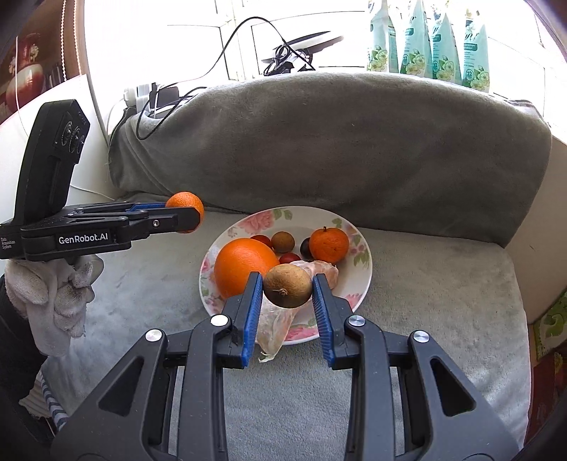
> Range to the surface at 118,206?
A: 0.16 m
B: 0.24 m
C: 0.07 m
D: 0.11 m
A: 0.16 m
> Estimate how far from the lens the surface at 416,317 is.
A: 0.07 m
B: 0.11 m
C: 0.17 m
C: 0.17 m
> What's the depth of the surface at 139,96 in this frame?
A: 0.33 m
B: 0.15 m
A: 0.33 m
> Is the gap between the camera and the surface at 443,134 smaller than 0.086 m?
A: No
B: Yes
A: No
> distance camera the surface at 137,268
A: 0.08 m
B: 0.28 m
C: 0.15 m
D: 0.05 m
B: 0.28 m
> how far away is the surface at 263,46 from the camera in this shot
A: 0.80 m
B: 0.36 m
A: 0.80 m
